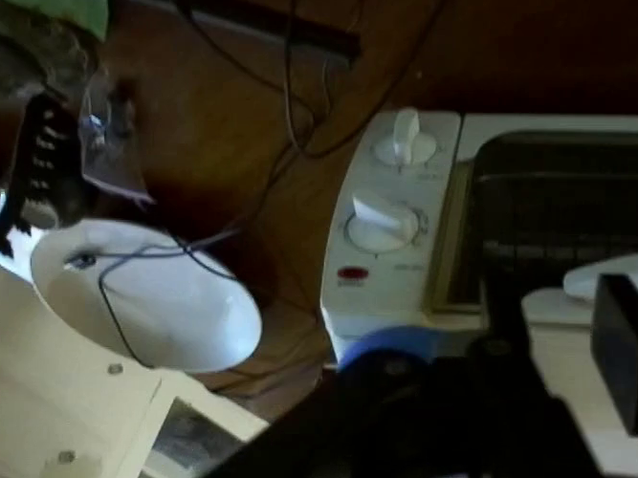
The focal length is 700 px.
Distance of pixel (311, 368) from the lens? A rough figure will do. 30 in
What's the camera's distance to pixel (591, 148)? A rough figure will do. 17 in
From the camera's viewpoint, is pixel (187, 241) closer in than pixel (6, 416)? yes
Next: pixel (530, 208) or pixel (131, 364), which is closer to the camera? pixel (530, 208)
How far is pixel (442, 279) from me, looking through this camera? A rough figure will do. 14 in
